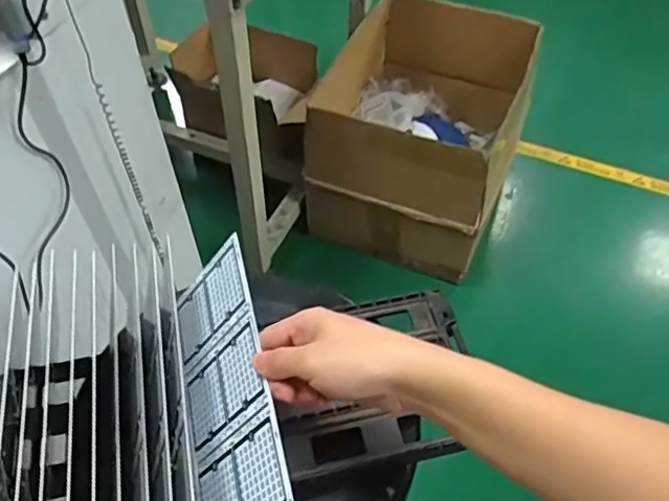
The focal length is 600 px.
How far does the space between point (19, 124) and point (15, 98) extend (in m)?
0.029

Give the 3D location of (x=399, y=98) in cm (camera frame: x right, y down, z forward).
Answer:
(16.5, -38.3, 154.2)

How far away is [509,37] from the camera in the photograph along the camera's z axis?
1.471 metres

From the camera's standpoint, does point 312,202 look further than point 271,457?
Yes

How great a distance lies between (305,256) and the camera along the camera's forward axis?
4.806 ft

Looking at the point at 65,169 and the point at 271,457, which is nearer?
the point at 271,457

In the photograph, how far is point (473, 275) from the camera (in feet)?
4.839

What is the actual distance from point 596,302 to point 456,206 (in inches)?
22.17

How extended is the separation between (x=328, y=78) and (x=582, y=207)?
2.514 feet

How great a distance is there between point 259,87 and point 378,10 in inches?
15.21

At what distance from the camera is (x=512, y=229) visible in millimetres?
1657

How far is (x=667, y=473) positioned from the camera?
1.094 ft

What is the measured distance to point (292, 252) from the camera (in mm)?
1492

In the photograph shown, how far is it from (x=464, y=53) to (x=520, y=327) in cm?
72.9

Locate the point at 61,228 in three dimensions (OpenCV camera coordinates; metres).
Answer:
(-0.349, -0.027, 0.780)

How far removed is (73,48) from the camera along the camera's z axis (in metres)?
0.686

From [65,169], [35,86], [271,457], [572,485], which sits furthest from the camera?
[65,169]

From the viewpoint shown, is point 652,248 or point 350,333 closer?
point 350,333

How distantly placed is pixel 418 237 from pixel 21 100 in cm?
89.6

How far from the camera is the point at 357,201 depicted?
4.500 ft

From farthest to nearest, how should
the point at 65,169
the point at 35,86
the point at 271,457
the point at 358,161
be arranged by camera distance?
the point at 358,161 → the point at 65,169 → the point at 35,86 → the point at 271,457

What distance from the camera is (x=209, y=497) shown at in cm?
45.8

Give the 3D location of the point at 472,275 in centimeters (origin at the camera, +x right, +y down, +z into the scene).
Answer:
(34.0, 6.3, 147.1)
